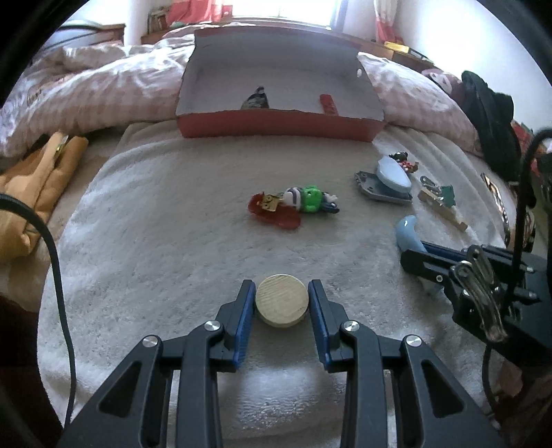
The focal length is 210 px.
Input: how far away is the surface at [363, 280] from the camera in this shot
Reply in plain English.
Output: About 138 millimeters.
Input: Please give distance of the surface at [378, 148] from the surface at [372, 82]. Reply in plain English.
Output: It comes to 189 millimeters.
Input: Point to a wooden disc, then give the depth in millimeters.
Output: [282, 305], 109 millimeters
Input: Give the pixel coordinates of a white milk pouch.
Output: I can't spot any white milk pouch.
